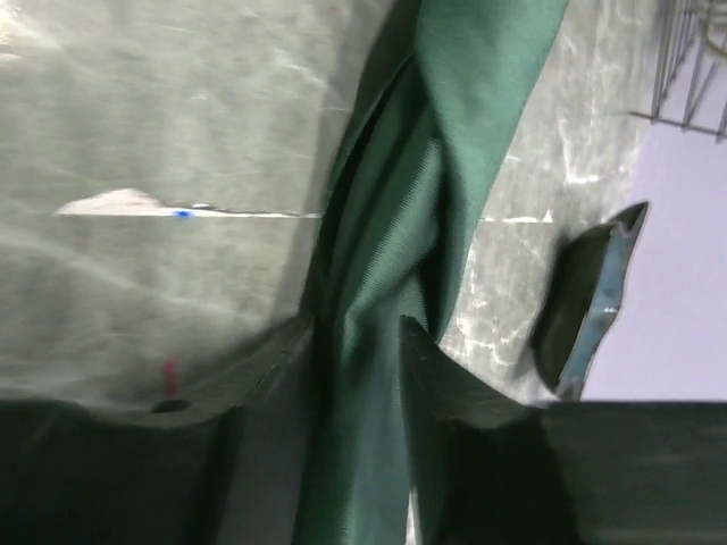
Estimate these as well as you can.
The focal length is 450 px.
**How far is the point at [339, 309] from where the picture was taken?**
140 millimetres.

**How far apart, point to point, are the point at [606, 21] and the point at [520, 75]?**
226 millimetres.

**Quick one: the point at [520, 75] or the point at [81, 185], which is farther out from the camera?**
The point at [520, 75].

